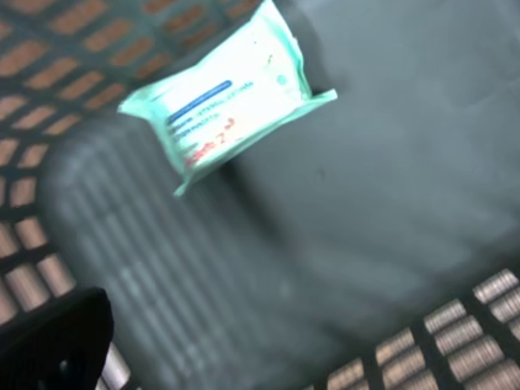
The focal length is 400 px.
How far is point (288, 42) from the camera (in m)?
0.252
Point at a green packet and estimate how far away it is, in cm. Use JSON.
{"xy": [221, 105], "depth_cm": 24.7}
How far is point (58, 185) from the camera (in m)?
0.278
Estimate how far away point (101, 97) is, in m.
0.253
